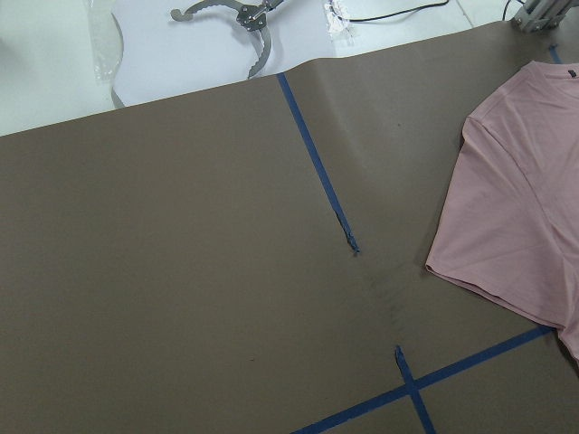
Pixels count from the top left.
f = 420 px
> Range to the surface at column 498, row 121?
approx. 555 mm
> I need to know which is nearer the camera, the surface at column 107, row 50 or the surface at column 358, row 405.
the surface at column 358, row 405
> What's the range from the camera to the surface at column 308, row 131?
approx. 516 mm
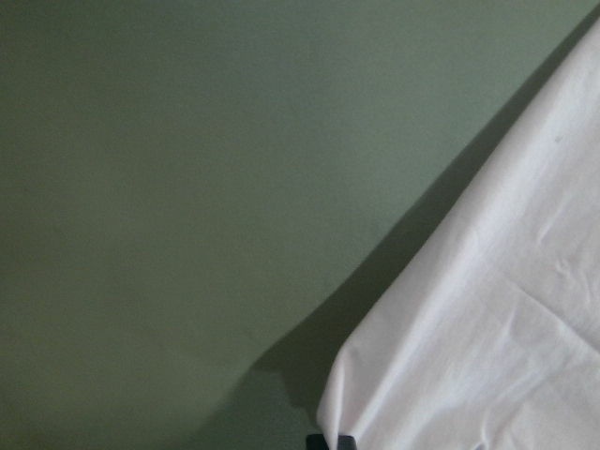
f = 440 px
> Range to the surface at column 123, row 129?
approx. 177 mm
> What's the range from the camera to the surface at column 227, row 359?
approx. 178 mm
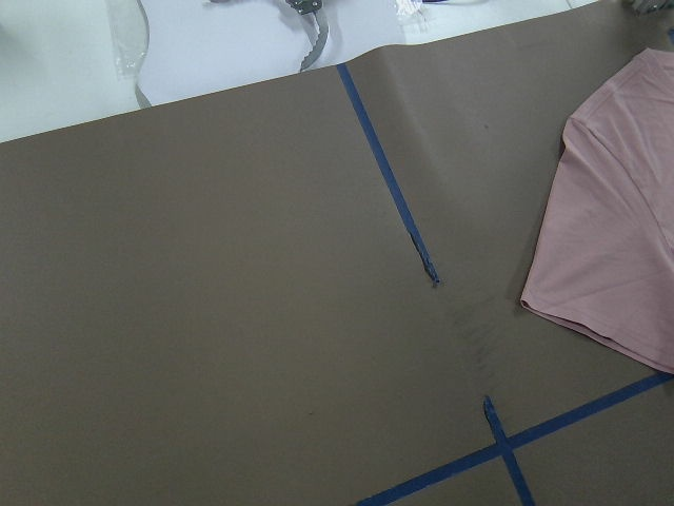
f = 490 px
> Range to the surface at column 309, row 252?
approx. 446 mm
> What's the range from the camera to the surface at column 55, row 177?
approx. 442 mm
